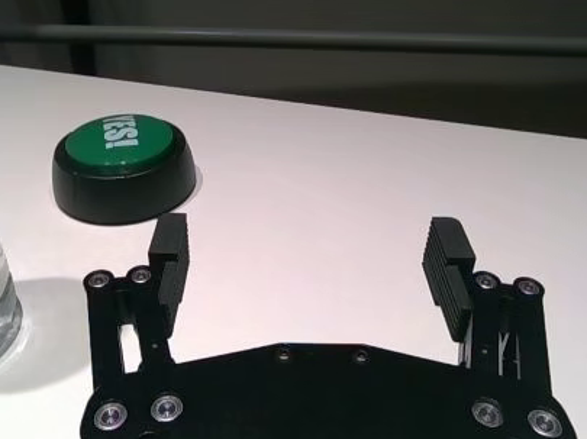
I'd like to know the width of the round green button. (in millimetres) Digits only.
83

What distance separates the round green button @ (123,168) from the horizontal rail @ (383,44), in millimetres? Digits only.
504

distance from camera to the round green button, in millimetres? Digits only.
317

